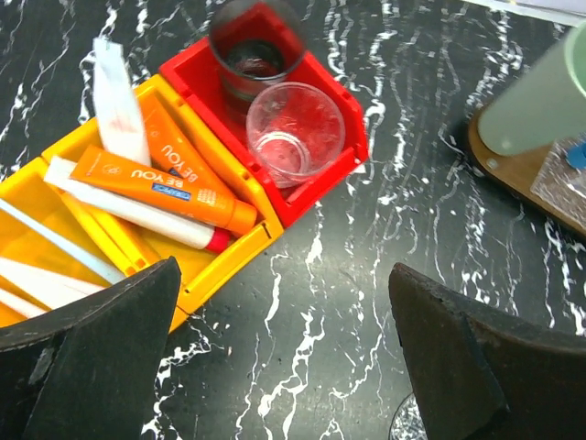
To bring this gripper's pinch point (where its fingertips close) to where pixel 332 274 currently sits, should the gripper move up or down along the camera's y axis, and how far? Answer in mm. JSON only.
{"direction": "down", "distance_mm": 36}

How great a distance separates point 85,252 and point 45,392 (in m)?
0.28

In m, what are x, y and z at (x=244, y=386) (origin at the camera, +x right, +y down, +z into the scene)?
(-0.042, 0.161, 0.352)

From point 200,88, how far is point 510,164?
0.34 meters

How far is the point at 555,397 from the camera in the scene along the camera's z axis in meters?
0.06

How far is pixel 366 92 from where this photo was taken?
0.42 meters

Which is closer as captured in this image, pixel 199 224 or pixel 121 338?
pixel 121 338

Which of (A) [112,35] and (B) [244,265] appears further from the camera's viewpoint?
(A) [112,35]

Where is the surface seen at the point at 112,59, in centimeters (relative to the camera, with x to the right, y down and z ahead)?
(-13.1, -12.3, 26.8)

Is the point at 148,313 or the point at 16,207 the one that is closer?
the point at 148,313

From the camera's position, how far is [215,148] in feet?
1.01

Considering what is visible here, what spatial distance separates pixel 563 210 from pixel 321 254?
27.7 centimetres

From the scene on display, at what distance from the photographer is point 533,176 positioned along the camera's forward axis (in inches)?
15.79

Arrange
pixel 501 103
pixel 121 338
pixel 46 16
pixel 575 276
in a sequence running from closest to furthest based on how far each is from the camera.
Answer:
pixel 121 338, pixel 501 103, pixel 46 16, pixel 575 276

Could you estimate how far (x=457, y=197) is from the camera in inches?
16.34

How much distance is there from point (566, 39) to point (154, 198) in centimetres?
35.4

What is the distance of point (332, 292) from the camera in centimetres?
37.9

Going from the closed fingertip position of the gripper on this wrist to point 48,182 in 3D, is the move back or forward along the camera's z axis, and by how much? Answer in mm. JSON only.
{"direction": "forward", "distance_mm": 107}

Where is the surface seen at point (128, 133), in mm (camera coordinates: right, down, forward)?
(-130, -73, 295)

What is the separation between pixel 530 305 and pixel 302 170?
0.989 feet

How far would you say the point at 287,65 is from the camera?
1.096 ft

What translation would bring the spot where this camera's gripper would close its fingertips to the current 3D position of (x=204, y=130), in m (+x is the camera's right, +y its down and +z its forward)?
(-0.069, -0.098, 0.161)

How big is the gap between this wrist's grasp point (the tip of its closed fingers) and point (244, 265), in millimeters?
227

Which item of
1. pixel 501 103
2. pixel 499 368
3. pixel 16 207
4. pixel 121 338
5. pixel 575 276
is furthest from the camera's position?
pixel 575 276

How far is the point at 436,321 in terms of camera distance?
0.327ft

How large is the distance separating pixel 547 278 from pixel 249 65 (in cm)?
40.7

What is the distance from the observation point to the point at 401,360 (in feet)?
1.23
